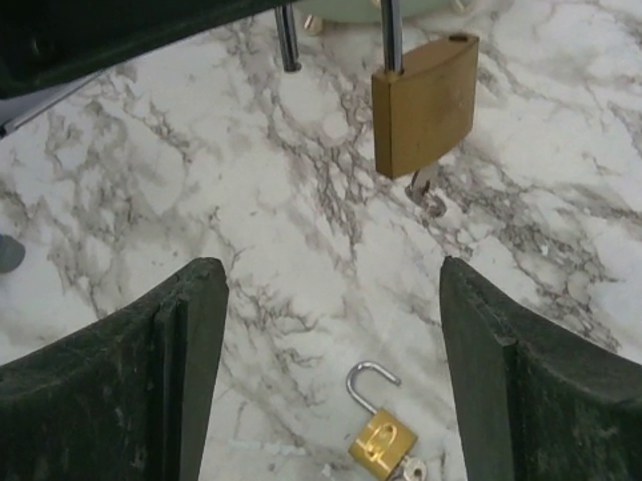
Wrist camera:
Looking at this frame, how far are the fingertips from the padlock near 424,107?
5.1 centimeters
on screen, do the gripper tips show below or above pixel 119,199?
below
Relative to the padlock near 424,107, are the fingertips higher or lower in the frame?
lower
